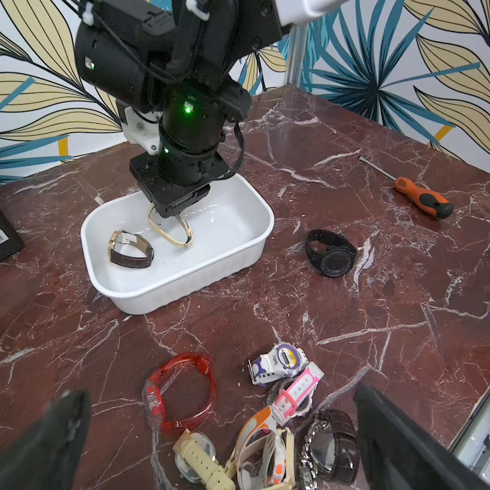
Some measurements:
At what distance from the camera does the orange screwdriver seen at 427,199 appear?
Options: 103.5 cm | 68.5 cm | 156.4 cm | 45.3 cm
45.3 cm

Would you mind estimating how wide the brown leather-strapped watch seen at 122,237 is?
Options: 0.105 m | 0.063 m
0.063 m

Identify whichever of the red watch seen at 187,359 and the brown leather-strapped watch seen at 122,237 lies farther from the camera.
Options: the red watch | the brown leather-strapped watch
the brown leather-strapped watch

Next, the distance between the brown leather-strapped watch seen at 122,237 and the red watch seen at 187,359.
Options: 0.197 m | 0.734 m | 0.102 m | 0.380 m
0.197 m

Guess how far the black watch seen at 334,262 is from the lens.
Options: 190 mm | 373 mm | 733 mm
373 mm

